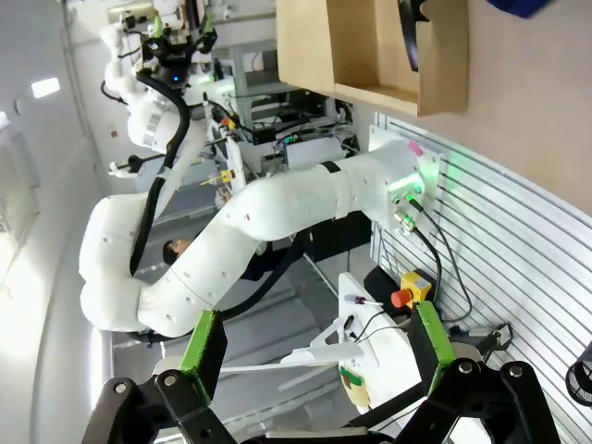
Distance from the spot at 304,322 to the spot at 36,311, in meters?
2.666

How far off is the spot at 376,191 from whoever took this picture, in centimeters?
66.0

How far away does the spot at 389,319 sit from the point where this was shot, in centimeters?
79.3

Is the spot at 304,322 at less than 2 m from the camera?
no

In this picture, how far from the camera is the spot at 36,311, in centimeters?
201.7

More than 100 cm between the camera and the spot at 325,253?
yes

